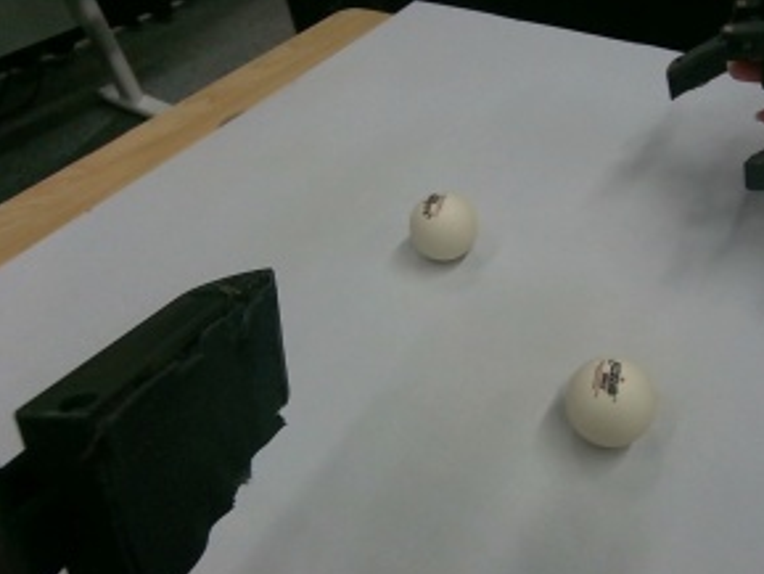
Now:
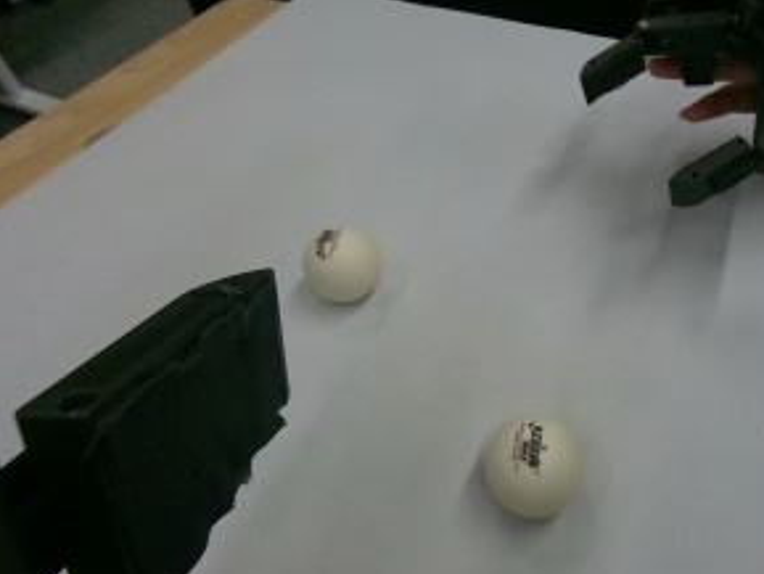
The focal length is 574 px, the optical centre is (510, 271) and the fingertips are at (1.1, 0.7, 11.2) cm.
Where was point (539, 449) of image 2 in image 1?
[617, 381]
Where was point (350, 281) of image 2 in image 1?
[452, 240]
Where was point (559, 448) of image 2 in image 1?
[635, 382]
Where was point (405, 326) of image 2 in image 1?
[495, 285]
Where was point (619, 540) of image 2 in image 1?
[684, 478]
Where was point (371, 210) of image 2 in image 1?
[467, 187]
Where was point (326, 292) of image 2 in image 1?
[428, 249]
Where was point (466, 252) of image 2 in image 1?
[551, 227]
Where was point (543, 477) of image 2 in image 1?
[619, 405]
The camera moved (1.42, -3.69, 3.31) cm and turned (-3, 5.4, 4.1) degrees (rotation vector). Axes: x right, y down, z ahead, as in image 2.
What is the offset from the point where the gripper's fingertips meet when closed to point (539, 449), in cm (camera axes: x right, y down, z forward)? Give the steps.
In image 1: (617, 381)
Lens distortion: small
Corrected for the turn = (617, 381) rotated by (3, -5.4, -4.1) degrees = (568, 343)
Shift in y = 343 - 449 = -106 px
Pixels from centre = 343 - 271 = 72 px
Depth = (focal length · move down - pixels from centre · move ahead) / shift = (574 · (-3.69) - 72 · 3.31) / (-106) = (-2118.06 - 238.32) / (-106) = -2356.38 / (-106) = 22.2 cm
Right of the camera = (x - centre x) · depth / focal length = (539 - 510) · 22.2 / 574 = 1.1 cm
Down from the camera = (y - centre y) · depth / focal length = (449 - 271) · 22.2 / 574 = 6.9 cm
From the fingertips = (right, down, depth) - fingertips = (1.1, 6.9, 22.2) - (1.1, 0.7, 11.2) = (0.0, 6.2, 11.0) cm
Between the fingers? no
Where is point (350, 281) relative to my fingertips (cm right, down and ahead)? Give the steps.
In image 1: (452, 240)
Lens distortion: small
Corrected for the turn = (452, 240) rotated by (3, -5.4, -4.1) degrees = (393, 215)
Shift in y = 215 - 281 = -66 px
Pixels from centre = 215 - 271 = -56 px
Depth = (focal length · move down - pixels from centre · move ahead) / shift = (574 · (-3.69) - (-56) · 3.31) / (-66) = (-2118.06 - (-185.36)) / (-66) = -1932.7 / (-66) = 29.3 cm
Right of the camera = (x - centre x) · depth / focal length = (350 - 510) · 29.3 / 574 = -8.2 cm
Down from the camera = (y - centre y) · depth / focal length = (281 - 271) · 29.3 / 574 = 0.5 cm
From the fingertips = (right, down, depth) - fingertips = (-8.2, 0.5, 29.3) - (1.1, 0.7, 11.2) = (-9.3, -0.2, 18.1) cm
Between the fingers? no
